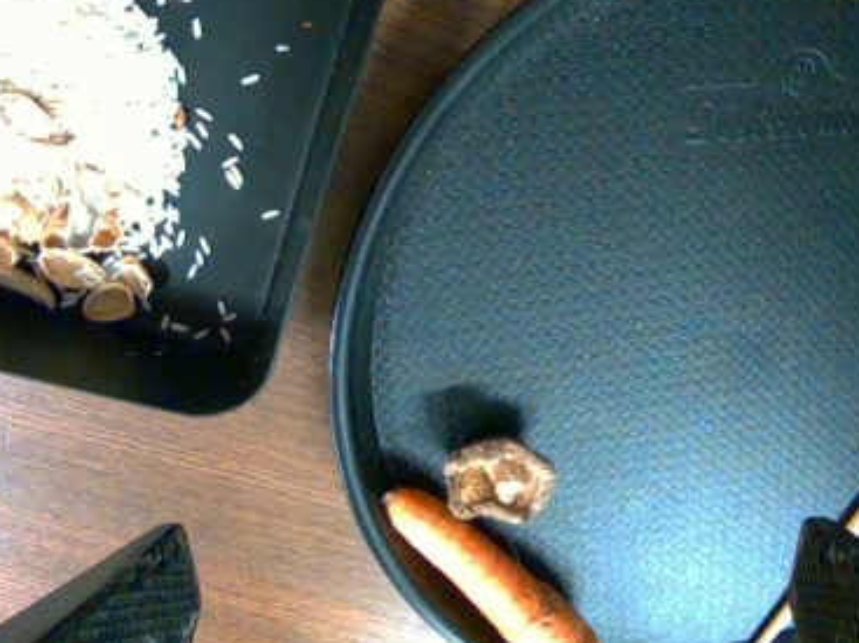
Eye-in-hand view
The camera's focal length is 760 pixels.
- the round tray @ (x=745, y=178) distance from viewpoint: 31 centimeters
- the carrot alignment move from the tool axis: right 1 centimeter and down 20 centimeters
- the carrot z-depth: 33 centimeters
- the round tray L/R of the jaws: right
